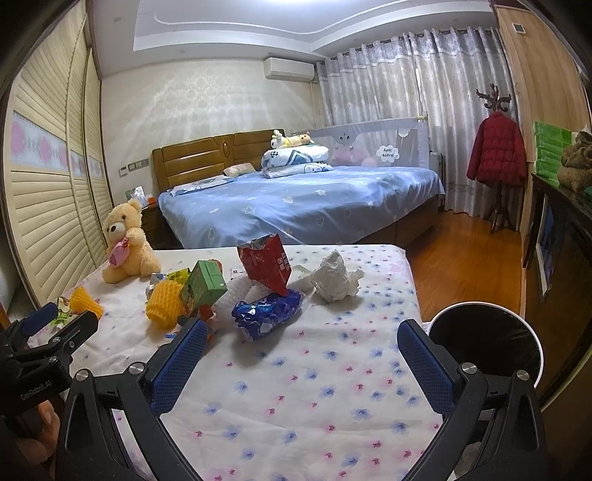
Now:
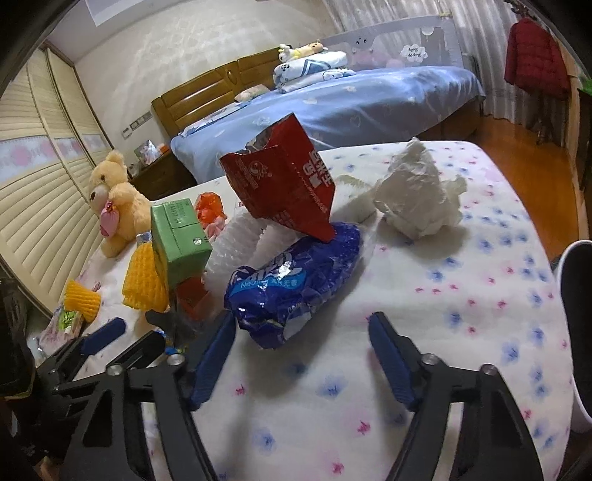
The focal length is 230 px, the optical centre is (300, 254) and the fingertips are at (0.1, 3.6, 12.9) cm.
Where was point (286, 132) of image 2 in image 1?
[273, 242]
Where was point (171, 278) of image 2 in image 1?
[200, 300]
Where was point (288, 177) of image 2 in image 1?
[270, 263]
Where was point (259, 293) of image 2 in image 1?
[251, 310]
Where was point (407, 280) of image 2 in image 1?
[321, 319]
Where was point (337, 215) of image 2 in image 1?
[290, 285]
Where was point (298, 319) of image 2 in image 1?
[267, 325]
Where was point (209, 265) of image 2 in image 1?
[221, 299]
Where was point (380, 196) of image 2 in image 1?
[314, 278]
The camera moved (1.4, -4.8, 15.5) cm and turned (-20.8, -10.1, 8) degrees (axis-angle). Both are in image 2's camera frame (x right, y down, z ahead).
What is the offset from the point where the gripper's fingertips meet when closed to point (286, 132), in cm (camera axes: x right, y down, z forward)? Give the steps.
Same point in image 1: (273, 242)
Lens distortion: too large to triangulate
Depth ≈ 11.6 cm
Right of the camera ≈ -0.8 cm
Down from the camera ≈ -6.9 cm
From the fingertips = (right, down, depth) − fingertips = (-0.8, -6.9, 11.6) − (0.1, 3.6, 12.9) = (-0.9, -10.5, -1.3) cm
Would the fingertips close on that exact spot? no
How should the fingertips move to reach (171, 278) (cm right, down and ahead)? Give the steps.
Same point in image 1: (200, 300)
Lens distortion: significant, but it mostly cancels in the depth
Without the rotation = (200, 300) rotated by (20.8, 10.1, -8) degrees = (248, 225)
Disparity in x = 248 − 171 = 77 px
Pixels from centre = 248 − 300 = -52 px
Depth = (focal length × move right − pixels from centre × move ahead) ÷ disparity = (230 × 1.4 − (-52) × 15.5) ÷ 77 = (322 − (-806)) ÷ 77 = 1128 ÷ 77 = 14.6 cm
Right of the camera ≈ -9.3 cm
Down from the camera ≈ 1.7 cm
From the fingertips = (right, down, depth) − fingertips = (-9.3, 1.7, 14.6) − (0.1, 3.6, 12.9) = (-9.4, -1.9, 1.7) cm
Would the fingertips close on that exact spot? no
